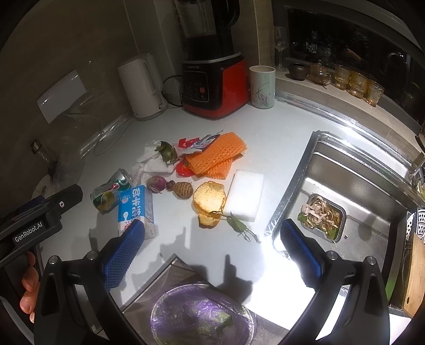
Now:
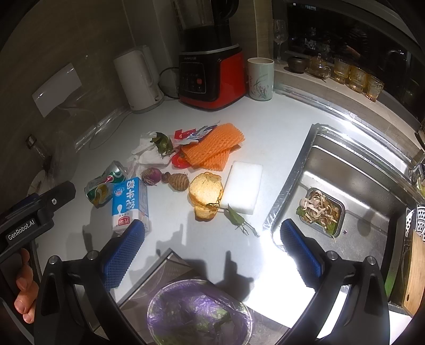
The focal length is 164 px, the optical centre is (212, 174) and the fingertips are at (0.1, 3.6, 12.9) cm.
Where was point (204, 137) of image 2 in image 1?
[207, 147]
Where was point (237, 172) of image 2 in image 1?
[239, 181]
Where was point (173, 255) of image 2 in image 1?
[177, 261]
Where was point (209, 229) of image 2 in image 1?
[212, 236]
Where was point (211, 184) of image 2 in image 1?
[214, 193]
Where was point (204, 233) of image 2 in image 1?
[208, 240]
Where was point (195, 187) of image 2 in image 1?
[199, 195]
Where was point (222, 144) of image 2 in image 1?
[225, 153]
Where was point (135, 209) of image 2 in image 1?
[141, 216]
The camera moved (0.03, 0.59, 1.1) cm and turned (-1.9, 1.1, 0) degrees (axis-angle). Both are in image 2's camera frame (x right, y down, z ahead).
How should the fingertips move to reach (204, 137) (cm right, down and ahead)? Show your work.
In image 1: (207, 147)
Lens distortion: small
Without the rotation = (207, 147) rotated by (1.9, -1.1, 0) degrees = (204, 141)
Shift in y = 141 - 137 = 4 px, too small to triangulate
Depth by eye: about 34.4 cm
Right of the camera = (x - centre x) * depth / focal length = (204 - 212) * 34.4 / 164 = -1.7 cm
Down from the camera = (y - centre y) * depth / focal length = (137 - 174) * 34.4 / 164 = -7.8 cm
Offset = (right, down, depth) - fingertips = (-1.7, -7.8, 34.4) - (0.1, 3.6, 12.9) = (-1.8, -11.4, 21.5) cm
Between the fingers? no
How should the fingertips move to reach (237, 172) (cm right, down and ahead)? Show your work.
In image 1: (239, 181)
Lens distortion: small
Without the rotation = (239, 181) rotated by (1.9, -1.1, 0) degrees = (236, 176)
Shift in y = 176 - 172 = 4 px, too small to triangulate
Depth by eye: about 30.9 cm
Right of the camera = (x - centre x) * depth / focal length = (237 - 212) * 30.9 / 164 = 4.7 cm
Down from the camera = (y - centre y) * depth / focal length = (172 - 174) * 30.9 / 164 = -0.4 cm
Offset = (right, down, depth) - fingertips = (4.7, -0.4, 30.9) - (0.1, 3.6, 12.9) = (4.6, -4.0, 18.0) cm
Between the fingers? no
